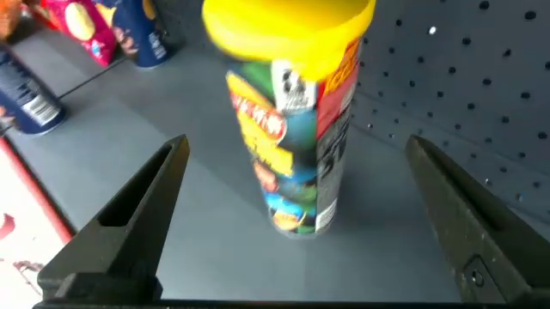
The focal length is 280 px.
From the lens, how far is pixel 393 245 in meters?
0.254

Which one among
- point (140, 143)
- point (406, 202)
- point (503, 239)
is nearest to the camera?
point (503, 239)

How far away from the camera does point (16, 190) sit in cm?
33.8

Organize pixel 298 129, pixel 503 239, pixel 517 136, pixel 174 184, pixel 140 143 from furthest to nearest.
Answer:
pixel 140 143
pixel 517 136
pixel 298 129
pixel 174 184
pixel 503 239

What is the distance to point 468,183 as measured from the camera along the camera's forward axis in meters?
0.092

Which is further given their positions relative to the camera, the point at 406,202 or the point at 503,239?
the point at 406,202

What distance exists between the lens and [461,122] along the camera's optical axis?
0.827 feet

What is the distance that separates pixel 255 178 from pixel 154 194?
0.721ft

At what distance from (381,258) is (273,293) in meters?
0.098

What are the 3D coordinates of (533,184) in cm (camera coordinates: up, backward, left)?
(-2.3, -24.5, -21.9)

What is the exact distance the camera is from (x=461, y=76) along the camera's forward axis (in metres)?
0.229

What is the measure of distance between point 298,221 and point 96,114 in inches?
13.28

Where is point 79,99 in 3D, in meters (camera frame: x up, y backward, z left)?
(0.089, -0.423, 0.298)

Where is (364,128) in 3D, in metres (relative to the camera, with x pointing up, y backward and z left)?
(0.034, -0.331, -0.103)

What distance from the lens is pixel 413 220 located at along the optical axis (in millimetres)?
266

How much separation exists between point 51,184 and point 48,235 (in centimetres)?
6.3

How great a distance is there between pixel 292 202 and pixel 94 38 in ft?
1.497

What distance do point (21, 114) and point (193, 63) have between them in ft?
0.769

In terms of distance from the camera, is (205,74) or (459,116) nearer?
(459,116)

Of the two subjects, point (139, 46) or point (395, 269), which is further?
point (139, 46)

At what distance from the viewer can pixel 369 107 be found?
1.015 feet

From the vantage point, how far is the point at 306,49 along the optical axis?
10.0 cm

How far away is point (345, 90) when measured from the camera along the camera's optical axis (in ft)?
0.447
